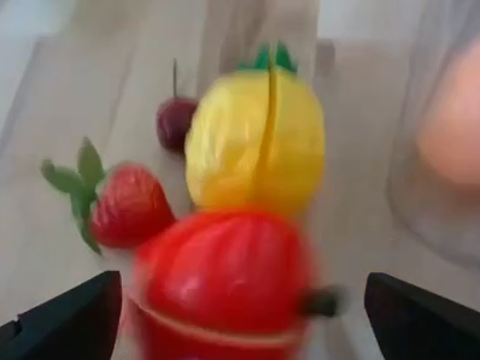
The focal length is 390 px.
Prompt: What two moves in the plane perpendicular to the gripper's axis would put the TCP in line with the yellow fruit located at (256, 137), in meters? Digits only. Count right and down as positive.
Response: (0.004, -0.038)

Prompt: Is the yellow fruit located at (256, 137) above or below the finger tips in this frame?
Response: above

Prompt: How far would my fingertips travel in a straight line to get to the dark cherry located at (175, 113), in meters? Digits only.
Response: 0.082

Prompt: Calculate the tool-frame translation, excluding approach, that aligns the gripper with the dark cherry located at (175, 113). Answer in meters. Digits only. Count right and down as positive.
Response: (-0.024, -0.042)

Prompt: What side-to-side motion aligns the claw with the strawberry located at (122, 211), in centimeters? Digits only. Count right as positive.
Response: -4.0

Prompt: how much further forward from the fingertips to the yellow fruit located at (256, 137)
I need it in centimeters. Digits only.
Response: 2.6

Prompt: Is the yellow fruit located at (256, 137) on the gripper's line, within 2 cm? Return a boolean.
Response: false

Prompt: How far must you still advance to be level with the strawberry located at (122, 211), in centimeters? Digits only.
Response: 3.1

